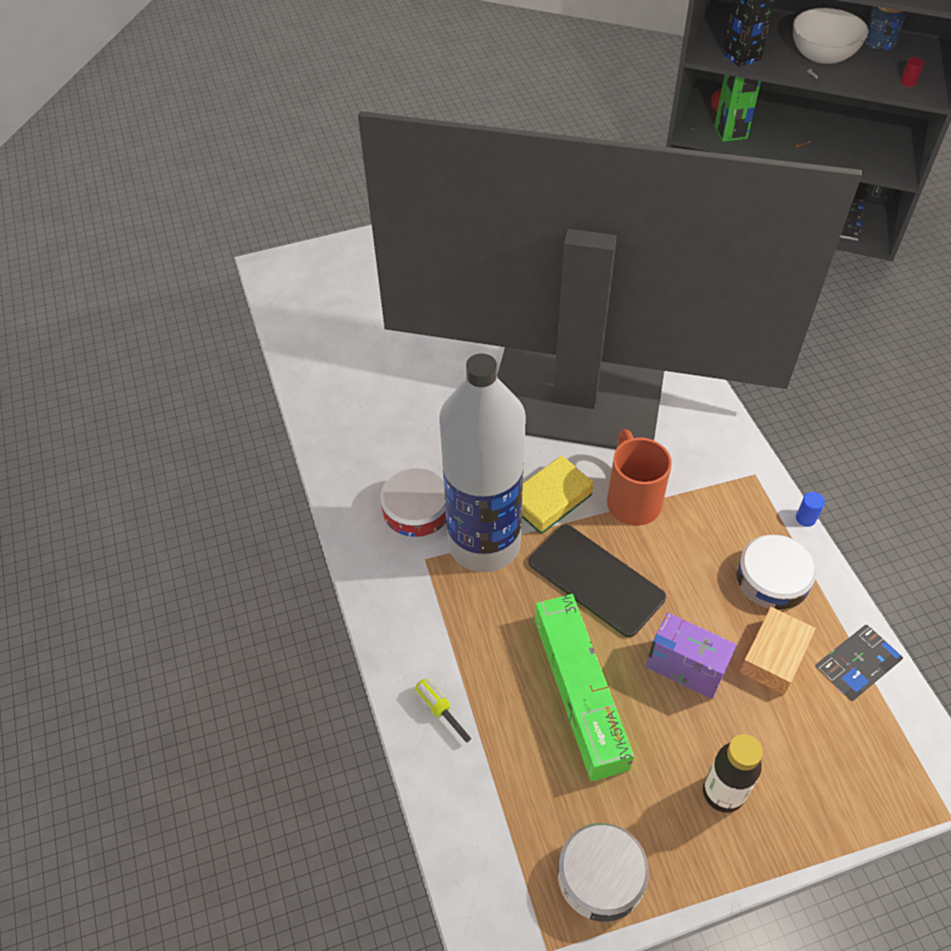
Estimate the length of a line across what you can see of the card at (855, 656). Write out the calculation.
Real size ~ 5.3 cm
Endpoints: (843, 642), (876, 681)
Size in the image = sqrt((876 - 843)**2 + (681 - 642)**2) = 51 px
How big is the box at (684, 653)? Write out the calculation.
Real size ~ 7.8 cm
Endpoints: (653, 639), (723, 671)
Size in the image = sqrt((723 - 653)**2 + (671 - 639)**2) = 77 px
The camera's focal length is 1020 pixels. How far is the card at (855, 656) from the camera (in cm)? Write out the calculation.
Depth = focal length * real size / size in the image = 1020 * 5.3 / 51 = 106.0 cm
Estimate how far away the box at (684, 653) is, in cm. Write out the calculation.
Depth = focal length * real size / size in the image = 1020 * 7.8 / 77 = 103.3 cm
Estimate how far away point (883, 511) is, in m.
2.258
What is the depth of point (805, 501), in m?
1.202
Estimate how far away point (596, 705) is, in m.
1.052
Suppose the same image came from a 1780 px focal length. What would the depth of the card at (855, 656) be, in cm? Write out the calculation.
Depth = focal length * real size / size in the image = 1780 * 5.3 / 51 = 185.0 cm
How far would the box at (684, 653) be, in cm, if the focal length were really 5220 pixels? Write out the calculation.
Depth = focal length * real size / size in the image = 5220 * 7.8 / 77 = 528.8 cm
